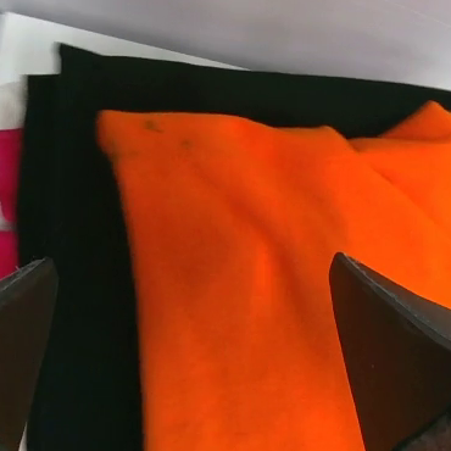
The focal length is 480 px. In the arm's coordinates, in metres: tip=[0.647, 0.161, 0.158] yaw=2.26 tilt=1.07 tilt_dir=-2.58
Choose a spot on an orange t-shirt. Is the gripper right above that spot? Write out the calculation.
Orange t-shirt: pixel (288, 305)
Going straight down, the gripper lands at: (165, 274)
Error right in the image ≈ 0.053 m
Error up in the image ≈ -0.013 m
Image right, in the arm's axes = (cos(yaw), sin(yaw)) = (cos(2.26), sin(2.26)) = (-0.636, 0.772)
Image up, in the arm's axes = (-sin(yaw), cos(yaw)) = (-0.772, -0.636)
Move = error right × image right + error up × image up = 0.053 × (-0.636, 0.772) + (-0.013) × (-0.772, -0.636) = (-0.024, 0.049) m
Goal = tip + move = (0.647, 0.161) + (-0.024, 0.049) = (0.623, 0.210) m
Distance to move = √((-0.024)² + 0.049²) = 0.055 m
Lined up (within 0.02 m)? 0.055 ≥ 0.02, so no
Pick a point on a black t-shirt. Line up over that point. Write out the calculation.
Black t-shirt: pixel (74, 280)
Going straight down, the gripper lands at: (165, 274)
Error right in the image ≈ -0.035 m
Error up in the image ≈ -0.002 m
Image right, in the arm's axes = (cos(yaw), sin(yaw)) = (cos(2.26), sin(2.26)) = (-0.636, 0.772)
Image up, in the arm's axes = (-sin(yaw), cos(yaw)) = (-0.772, -0.636)
Move = error right × image right + error up × image up = -0.035 × (-0.636, 0.772) + (-0.002) × (-0.772, -0.636) = (0.024, -0.026) m
Goal = tip + move = (0.647, 0.161) + (0.024, -0.026) = (0.671, 0.135) m
Distance to move = √(0.024² + (-0.026)²) = 0.035 m
Already lined up (within 0.02 m)? 0.035 ≥ 0.02, so no
